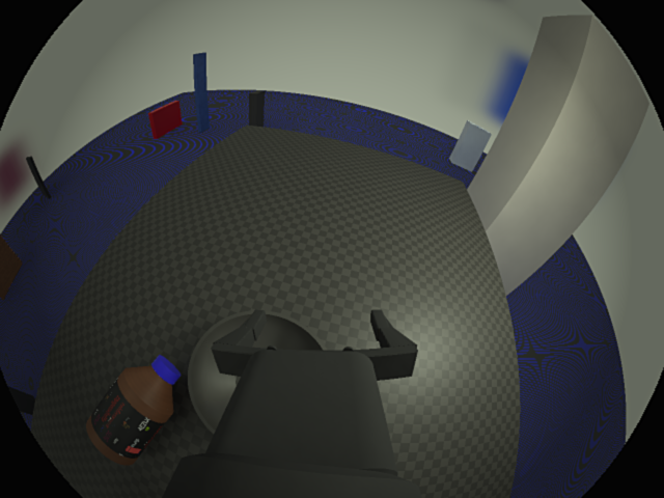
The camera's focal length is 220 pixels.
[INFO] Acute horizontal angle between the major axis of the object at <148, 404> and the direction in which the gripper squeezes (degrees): 59
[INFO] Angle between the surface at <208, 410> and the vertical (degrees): 37
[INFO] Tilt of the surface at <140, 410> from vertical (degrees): 54
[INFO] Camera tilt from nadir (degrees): 41
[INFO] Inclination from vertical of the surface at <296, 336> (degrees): 41
